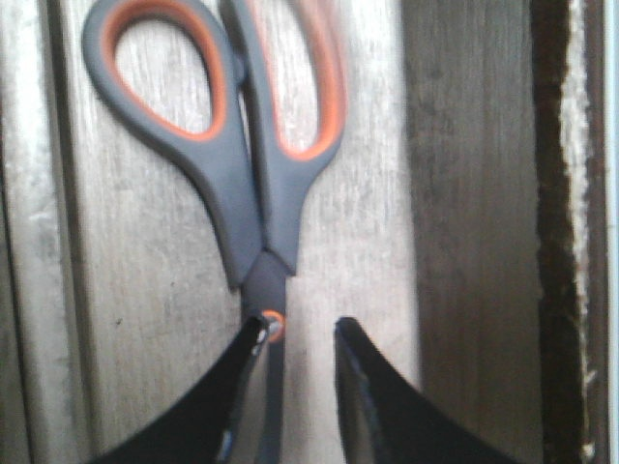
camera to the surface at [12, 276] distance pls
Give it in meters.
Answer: I'd say 0.138 meters.
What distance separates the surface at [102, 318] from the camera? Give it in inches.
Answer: That's 5.9 inches.
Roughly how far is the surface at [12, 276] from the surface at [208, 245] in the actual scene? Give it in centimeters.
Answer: approx 5.7 centimeters
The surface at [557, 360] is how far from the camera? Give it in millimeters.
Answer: I'd say 114 millimeters.
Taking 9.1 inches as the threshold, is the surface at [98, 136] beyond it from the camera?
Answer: No
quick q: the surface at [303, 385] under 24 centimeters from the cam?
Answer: Yes
